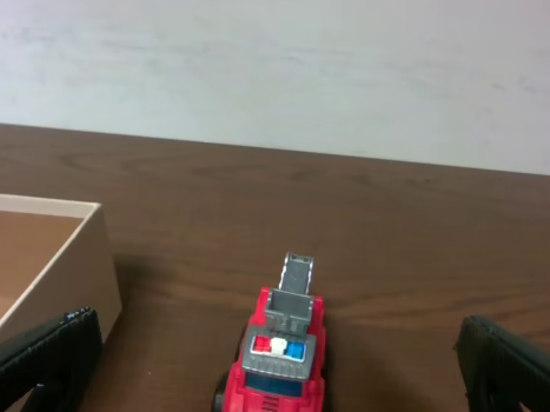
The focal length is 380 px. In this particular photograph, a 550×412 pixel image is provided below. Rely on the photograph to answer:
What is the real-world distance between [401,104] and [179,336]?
0.439 m

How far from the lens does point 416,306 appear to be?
343 mm

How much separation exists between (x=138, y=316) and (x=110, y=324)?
0.023 meters

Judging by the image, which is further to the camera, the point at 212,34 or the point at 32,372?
the point at 212,34

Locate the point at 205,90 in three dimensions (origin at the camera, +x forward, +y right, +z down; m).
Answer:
(0.556, -0.101, -0.170)

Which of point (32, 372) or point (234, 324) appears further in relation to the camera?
point (234, 324)

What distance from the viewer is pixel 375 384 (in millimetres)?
275

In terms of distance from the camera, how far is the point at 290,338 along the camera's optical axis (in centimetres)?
21.5

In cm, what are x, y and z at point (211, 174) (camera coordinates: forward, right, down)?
(52.7, -8.7, -4.3)

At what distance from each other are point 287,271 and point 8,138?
1.829ft

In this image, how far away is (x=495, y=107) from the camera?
54.7 cm

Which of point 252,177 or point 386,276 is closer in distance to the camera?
point 386,276

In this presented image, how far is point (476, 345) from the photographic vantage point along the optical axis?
8.7cm

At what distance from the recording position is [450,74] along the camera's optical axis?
0.526 meters

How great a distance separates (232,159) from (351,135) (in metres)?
0.183

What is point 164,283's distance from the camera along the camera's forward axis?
346 mm

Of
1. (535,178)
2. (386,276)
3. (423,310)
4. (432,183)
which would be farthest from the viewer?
(535,178)

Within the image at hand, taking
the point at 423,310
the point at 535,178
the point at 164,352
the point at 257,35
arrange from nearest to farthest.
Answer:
1. the point at 164,352
2. the point at 423,310
3. the point at 257,35
4. the point at 535,178

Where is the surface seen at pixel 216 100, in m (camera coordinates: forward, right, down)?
(0.563, -0.087, -0.156)

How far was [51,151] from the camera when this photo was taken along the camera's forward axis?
1.819 ft

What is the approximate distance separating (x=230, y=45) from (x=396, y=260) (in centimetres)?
35.7

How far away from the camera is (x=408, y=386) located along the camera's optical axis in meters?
0.275

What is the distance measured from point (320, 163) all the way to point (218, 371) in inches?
14.84
